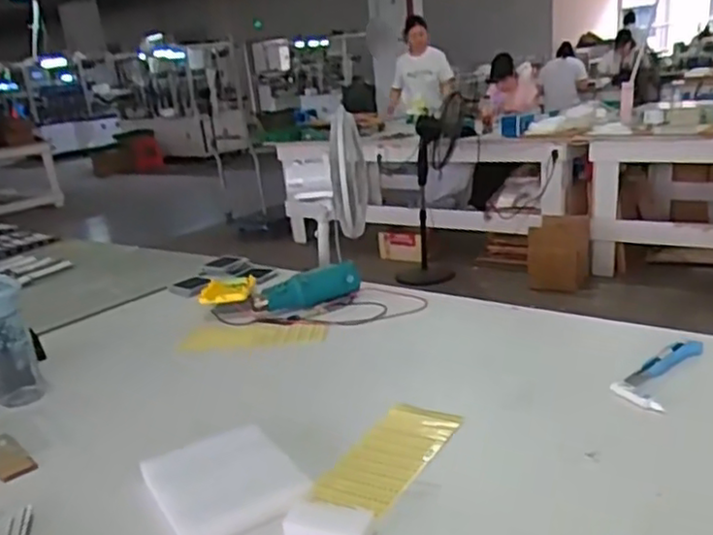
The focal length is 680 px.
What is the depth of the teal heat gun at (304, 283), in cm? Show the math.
Opposite edges: (264, 305), (359, 273)
Physical size across the view ≈ 22.1 cm
Size in the image = √((359 - 264)² + (305 - 273)²) = 100 px
Depth = focal length · physical size / size in the image = 680 · 22.1 / 100 = 150.3 cm
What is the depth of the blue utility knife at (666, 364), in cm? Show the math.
Opposite edges: (624, 382), (701, 341)
Physical size across the view ≈ 13.5 cm
Size in the image = √((701 - 624)² + (382 - 341)²) = 87 px
Depth = focal length · physical size / size in the image = 680 · 13.5 / 87 = 105.5 cm
